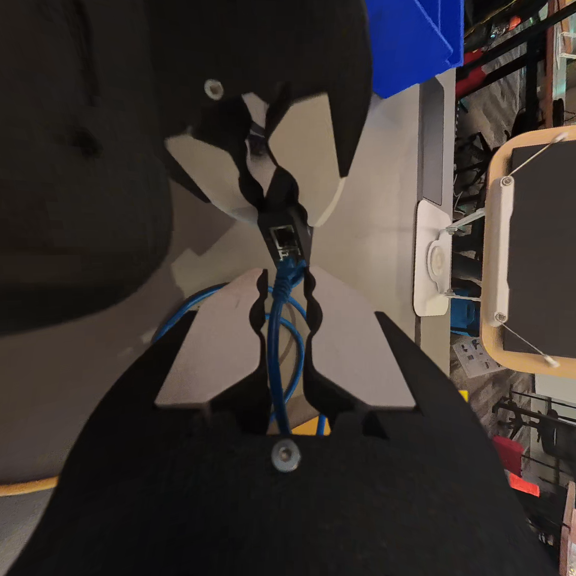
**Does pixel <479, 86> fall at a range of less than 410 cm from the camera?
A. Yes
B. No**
A.

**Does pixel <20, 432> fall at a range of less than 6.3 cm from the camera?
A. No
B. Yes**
A.

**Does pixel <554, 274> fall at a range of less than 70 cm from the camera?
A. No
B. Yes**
B.

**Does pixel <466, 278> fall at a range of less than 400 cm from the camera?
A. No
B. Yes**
B.

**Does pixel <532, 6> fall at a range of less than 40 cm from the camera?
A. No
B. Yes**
A.

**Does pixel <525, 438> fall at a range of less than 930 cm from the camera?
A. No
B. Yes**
B.

